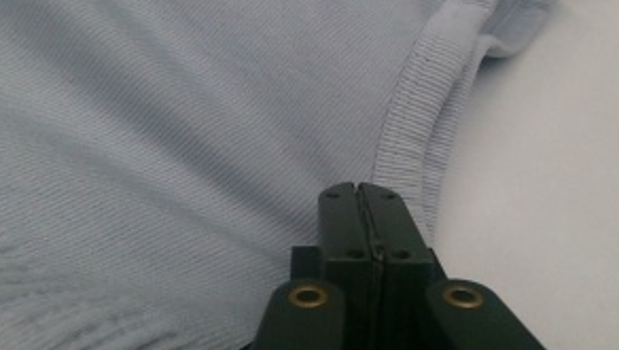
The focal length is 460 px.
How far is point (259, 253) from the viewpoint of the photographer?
10.0 centimetres

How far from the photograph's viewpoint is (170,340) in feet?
0.28

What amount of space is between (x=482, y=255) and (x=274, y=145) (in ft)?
0.21

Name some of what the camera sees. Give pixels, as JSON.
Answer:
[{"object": "ribbed side hem", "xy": [414, 117]}]

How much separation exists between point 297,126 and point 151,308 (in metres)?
0.06

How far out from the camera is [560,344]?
113 mm

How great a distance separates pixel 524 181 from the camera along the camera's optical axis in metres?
0.14

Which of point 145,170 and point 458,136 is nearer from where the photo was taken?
point 145,170

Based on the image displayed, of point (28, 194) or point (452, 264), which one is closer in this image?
point (28, 194)

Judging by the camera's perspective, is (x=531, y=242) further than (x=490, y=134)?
No

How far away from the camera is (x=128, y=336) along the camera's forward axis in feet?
0.28

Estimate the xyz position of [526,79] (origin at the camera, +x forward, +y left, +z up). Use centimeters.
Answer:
(16.5, -7.8, 3.4)

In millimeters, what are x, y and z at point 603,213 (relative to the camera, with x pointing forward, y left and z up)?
(137, -89, -12)

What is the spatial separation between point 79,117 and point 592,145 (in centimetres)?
15.5

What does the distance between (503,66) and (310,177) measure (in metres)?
0.10

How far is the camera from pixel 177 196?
0.10m

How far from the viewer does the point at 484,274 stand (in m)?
0.12

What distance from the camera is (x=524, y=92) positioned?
161mm
